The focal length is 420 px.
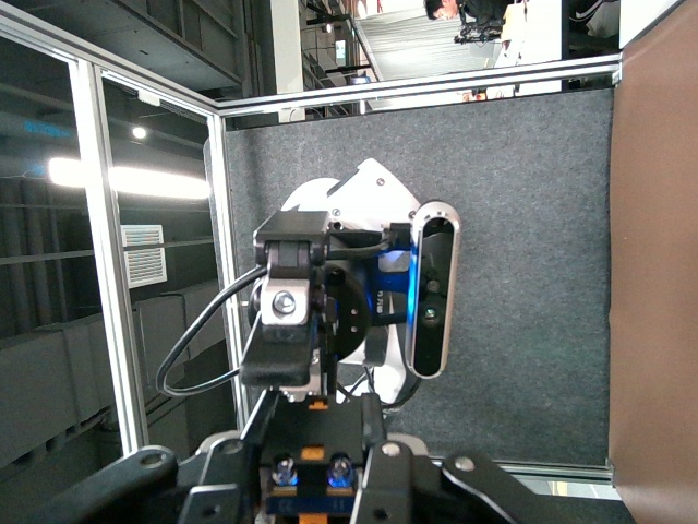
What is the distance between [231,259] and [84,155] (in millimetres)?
620

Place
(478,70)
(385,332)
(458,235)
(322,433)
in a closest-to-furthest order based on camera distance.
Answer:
(322,433) < (458,235) < (385,332) < (478,70)

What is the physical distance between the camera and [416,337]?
24.6 cm

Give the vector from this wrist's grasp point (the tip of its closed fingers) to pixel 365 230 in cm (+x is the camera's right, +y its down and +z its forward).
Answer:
(1.9, -8.0, 9.0)

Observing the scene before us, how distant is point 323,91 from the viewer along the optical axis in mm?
1270

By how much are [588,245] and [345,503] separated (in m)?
1.311

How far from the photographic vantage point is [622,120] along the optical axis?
42.94 inches

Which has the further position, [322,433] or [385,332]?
[385,332]

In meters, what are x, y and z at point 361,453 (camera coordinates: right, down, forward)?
(0.003, 0.052, 0.116)

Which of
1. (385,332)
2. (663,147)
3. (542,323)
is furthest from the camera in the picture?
(542,323)

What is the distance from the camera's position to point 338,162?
1386 mm

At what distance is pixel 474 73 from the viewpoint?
119.2 centimetres

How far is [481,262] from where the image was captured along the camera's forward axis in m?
1.308

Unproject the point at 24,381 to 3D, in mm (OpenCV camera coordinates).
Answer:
(-1812, 649, 2313)

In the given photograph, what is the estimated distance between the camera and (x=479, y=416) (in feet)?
4.482

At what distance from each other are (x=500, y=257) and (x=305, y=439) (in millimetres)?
1261

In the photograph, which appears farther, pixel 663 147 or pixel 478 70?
pixel 478 70

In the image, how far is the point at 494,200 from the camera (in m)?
1.278

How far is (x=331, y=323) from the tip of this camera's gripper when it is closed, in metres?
0.050

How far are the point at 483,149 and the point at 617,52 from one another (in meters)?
0.407

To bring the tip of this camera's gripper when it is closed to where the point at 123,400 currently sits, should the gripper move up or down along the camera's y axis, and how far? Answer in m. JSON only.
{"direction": "down", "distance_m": 0.232}

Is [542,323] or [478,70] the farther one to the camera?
[542,323]

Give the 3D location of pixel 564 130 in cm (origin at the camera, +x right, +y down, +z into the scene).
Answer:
(61.2, -38.5, 120.7)

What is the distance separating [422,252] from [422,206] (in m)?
0.025

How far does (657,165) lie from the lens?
0.921 metres

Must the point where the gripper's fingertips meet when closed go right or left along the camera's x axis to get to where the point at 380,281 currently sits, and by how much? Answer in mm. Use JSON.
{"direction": "right", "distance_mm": 28}

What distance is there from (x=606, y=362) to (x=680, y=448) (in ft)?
1.296
